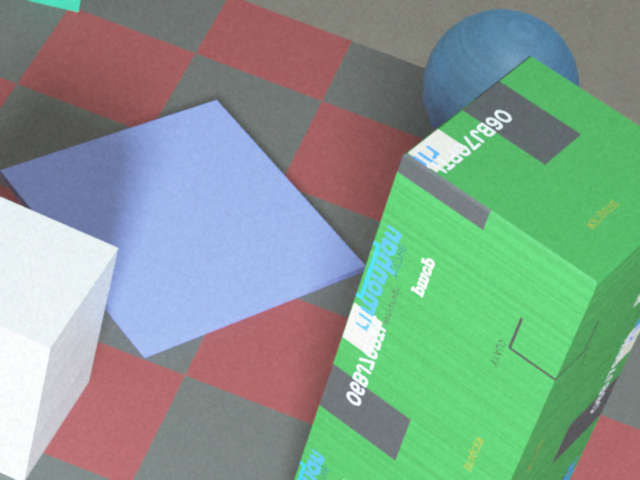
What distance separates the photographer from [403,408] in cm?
68.7

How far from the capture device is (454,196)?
62.9 centimetres

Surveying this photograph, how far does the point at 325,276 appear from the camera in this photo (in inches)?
34.52

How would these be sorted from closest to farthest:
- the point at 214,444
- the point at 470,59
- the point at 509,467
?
the point at 509,467
the point at 214,444
the point at 470,59

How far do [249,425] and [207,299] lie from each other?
0.061m

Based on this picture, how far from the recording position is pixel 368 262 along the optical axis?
2.179 ft

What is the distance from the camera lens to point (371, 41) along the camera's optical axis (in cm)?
239.6

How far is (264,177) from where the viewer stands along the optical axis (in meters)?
0.910

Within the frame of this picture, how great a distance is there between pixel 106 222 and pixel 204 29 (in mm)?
138

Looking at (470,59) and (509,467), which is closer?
(509,467)

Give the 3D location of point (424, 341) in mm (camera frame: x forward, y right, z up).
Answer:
(666, 32, -31)

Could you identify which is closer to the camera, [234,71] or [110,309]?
[110,309]

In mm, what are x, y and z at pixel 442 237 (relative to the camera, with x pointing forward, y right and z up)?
(640, 36, 1)

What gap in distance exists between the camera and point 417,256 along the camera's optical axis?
650 mm

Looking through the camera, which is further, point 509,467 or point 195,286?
point 195,286

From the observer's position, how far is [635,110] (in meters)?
2.412

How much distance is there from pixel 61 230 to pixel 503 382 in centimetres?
18.9

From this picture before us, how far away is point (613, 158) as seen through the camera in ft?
2.139

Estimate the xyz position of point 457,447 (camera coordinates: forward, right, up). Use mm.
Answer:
(680, 43, -64)

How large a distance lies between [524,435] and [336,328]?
0.212 m

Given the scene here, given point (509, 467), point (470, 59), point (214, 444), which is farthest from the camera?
point (470, 59)

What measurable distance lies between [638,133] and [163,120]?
1.001ft
